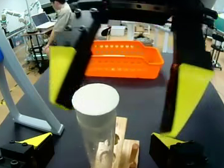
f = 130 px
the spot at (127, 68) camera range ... 43 cm
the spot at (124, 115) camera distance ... 33 cm
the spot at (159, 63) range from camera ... 40 cm
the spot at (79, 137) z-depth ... 28 cm
